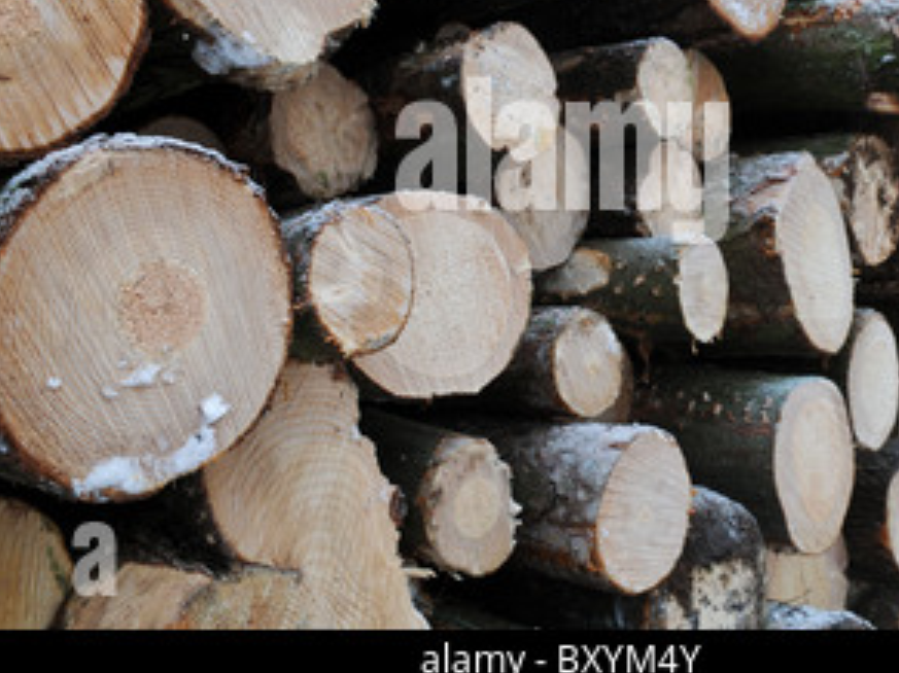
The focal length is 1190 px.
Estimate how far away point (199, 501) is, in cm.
142.3
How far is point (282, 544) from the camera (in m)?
1.477
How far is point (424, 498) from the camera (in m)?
1.664
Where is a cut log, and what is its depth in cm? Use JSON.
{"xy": [122, 319], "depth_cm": 124.8}
